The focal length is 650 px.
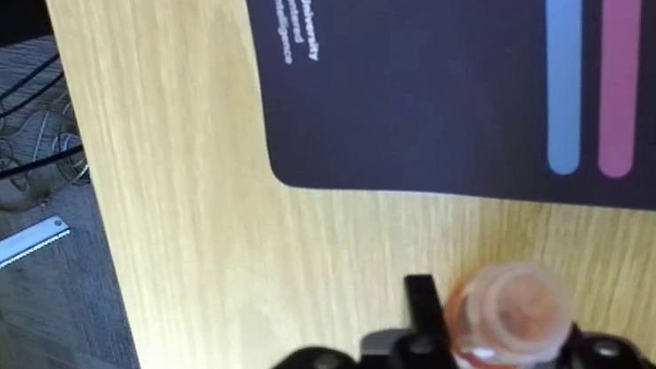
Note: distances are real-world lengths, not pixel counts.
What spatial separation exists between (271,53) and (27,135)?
150.1 centimetres

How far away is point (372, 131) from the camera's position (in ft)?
0.684

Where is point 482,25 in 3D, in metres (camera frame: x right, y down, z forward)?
(0.043, -0.043, 0.181)

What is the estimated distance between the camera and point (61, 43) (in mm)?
279

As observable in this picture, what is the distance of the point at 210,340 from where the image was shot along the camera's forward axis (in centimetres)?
31.1

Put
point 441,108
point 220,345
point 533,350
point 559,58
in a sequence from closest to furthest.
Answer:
point 533,350 → point 559,58 → point 441,108 → point 220,345

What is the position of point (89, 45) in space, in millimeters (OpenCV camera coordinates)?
(-94, -55, 271)

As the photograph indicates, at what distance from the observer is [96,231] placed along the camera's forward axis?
1556mm

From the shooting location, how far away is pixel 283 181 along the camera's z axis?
22.9 cm

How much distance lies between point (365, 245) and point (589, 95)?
97 mm

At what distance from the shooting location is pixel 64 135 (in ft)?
4.821

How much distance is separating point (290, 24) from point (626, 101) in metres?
0.101

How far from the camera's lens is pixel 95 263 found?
1.628m

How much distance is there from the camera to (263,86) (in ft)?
0.722

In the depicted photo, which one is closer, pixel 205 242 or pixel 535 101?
pixel 535 101

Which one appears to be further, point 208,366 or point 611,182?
point 208,366

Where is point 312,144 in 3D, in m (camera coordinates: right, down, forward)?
(-0.005, -0.013, 0.218)

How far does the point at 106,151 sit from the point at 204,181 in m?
0.054

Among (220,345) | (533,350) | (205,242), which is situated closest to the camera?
(533,350)

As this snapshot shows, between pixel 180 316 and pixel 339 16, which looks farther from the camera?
pixel 180 316

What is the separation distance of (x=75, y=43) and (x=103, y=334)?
1.616 metres

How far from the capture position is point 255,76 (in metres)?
0.235
